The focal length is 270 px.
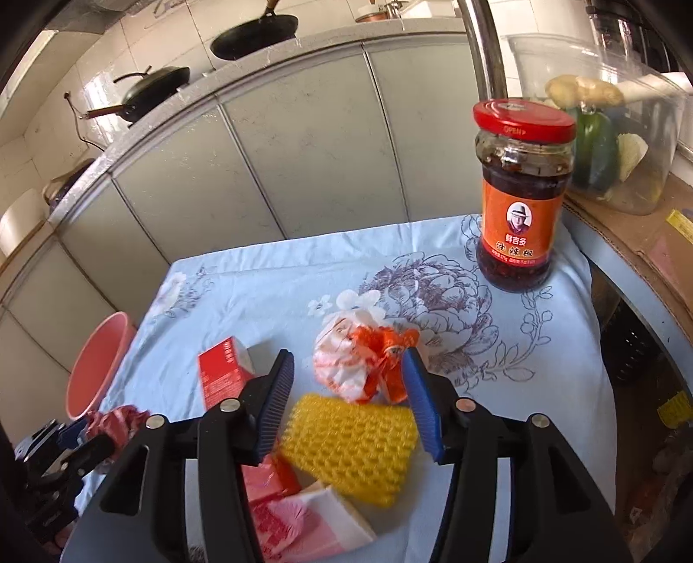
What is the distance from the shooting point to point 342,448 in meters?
0.131

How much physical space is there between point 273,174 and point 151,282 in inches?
22.67

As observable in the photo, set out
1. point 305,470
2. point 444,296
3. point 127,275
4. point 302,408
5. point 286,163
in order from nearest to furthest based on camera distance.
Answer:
point 305,470, point 302,408, point 444,296, point 286,163, point 127,275

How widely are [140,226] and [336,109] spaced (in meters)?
0.669

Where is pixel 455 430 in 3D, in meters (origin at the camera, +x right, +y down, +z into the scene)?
(0.033, 0.043, 0.067)

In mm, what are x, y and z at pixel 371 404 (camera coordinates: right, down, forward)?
(14, 69, 145)

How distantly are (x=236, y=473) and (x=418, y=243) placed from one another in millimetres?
226

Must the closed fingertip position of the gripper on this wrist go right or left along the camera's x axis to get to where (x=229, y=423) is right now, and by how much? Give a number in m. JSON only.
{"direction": "left", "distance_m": 0.036}

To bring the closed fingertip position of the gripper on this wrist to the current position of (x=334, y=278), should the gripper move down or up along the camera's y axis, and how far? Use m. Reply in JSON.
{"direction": "up", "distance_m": 0.044}

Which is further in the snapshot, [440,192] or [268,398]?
[440,192]

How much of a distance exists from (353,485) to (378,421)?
40 millimetres

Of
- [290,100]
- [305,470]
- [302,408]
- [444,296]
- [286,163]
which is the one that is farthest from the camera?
[286,163]

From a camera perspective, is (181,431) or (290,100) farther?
(290,100)

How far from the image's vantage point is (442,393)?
83 mm

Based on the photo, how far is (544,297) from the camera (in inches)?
6.53

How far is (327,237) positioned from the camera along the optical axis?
278 mm

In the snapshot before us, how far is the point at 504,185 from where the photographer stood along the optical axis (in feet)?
0.415

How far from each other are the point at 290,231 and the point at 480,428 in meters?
0.781

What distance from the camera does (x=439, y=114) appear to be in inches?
24.87

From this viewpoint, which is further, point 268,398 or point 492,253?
point 492,253

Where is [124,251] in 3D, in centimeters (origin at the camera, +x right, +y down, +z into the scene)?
(-74.0, -11.5, 65.0)

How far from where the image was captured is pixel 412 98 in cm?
58.8

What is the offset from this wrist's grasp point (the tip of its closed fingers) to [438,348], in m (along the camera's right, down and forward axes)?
(0.062, 0.007, 0.044)

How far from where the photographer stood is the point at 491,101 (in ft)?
0.389

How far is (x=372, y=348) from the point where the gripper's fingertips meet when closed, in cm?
2.2

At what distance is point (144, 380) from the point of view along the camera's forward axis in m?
0.230

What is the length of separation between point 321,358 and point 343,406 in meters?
0.033
